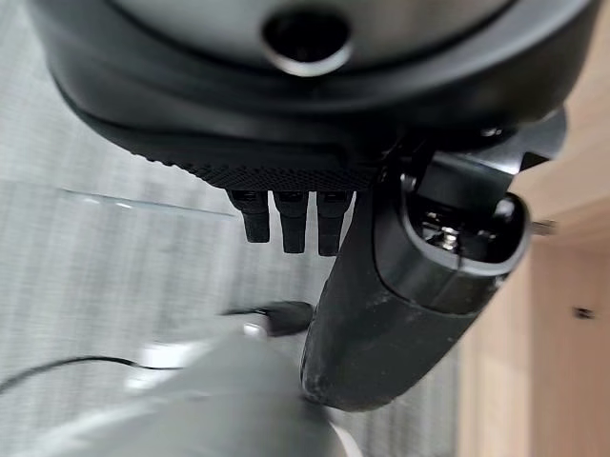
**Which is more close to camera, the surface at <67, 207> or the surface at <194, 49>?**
The surface at <194, 49>

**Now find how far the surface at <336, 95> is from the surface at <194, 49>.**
2.4 centimeters

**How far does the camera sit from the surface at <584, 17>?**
4.0 centimeters

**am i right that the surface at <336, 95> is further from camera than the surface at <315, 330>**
No

